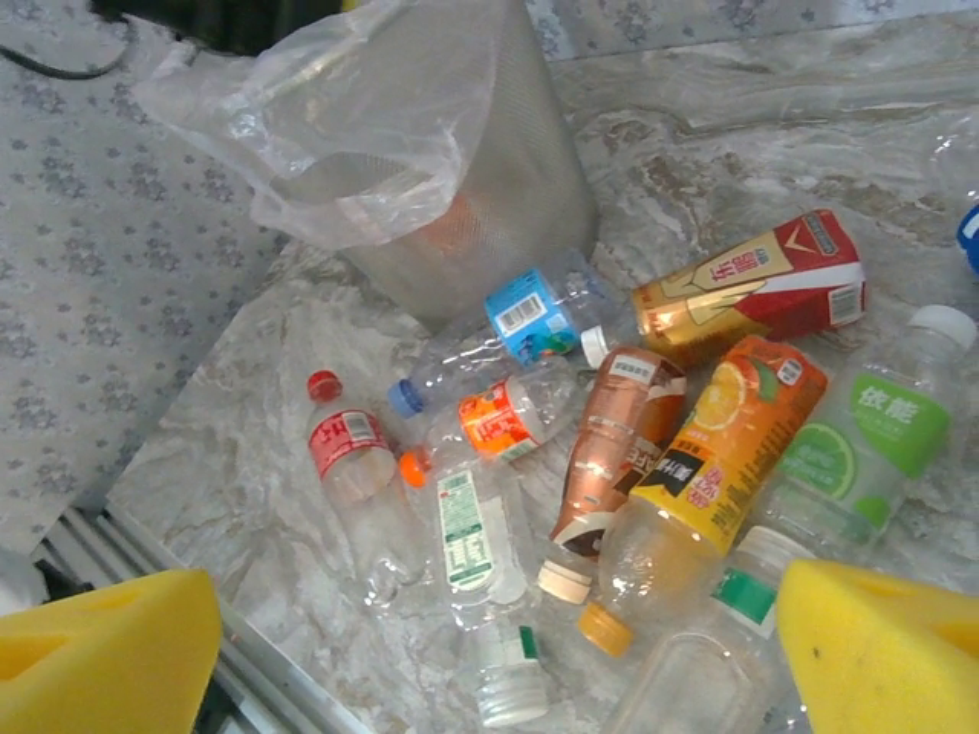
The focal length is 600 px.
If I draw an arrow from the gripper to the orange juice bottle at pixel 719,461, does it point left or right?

Right

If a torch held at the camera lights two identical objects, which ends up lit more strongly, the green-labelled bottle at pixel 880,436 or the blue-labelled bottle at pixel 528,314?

The green-labelled bottle

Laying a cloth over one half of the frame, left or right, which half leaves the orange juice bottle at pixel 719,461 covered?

Right

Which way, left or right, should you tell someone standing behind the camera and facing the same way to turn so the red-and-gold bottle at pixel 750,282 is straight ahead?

Right

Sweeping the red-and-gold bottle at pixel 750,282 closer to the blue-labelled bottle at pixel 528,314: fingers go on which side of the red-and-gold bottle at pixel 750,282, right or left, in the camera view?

Right

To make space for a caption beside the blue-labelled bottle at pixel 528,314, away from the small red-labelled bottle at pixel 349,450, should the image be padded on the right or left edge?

Right

